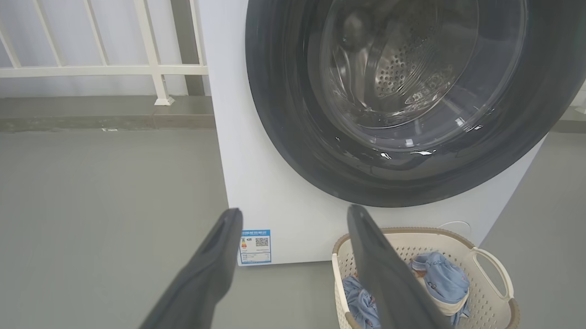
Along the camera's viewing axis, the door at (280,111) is 0.366 m out.
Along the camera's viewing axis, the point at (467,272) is 0.500 m out.
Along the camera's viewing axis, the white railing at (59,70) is 0.963 m out.
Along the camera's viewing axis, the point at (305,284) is 0.562 m out.
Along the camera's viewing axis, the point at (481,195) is 0.538 m out.
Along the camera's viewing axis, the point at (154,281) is 0.555 m out.
